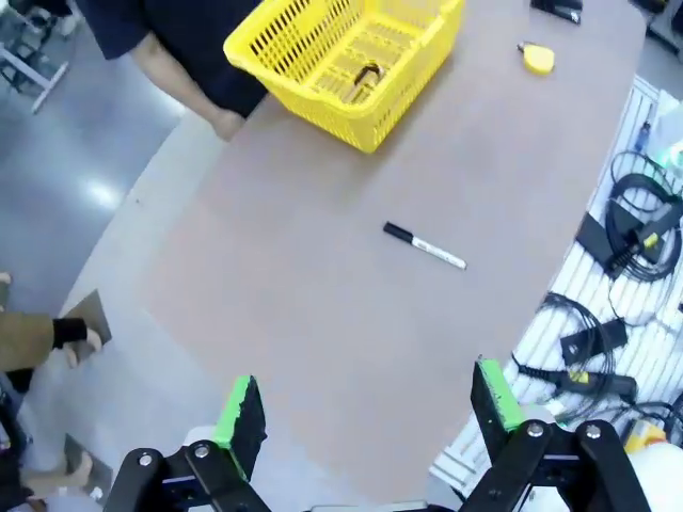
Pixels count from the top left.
**Question:** Which object lies further away from the lens, point (x=411, y=69) or point (x=290, y=61)?
**Answer:** Point (x=290, y=61).

**Question:** Guess how far point (x=454, y=444) is from the lens. In inches, please.
**Answer:** 25.5 inches.

**Question:** What's the camera's distance to point (x=238, y=236), in inches?
**Answer:** 24.9 inches.

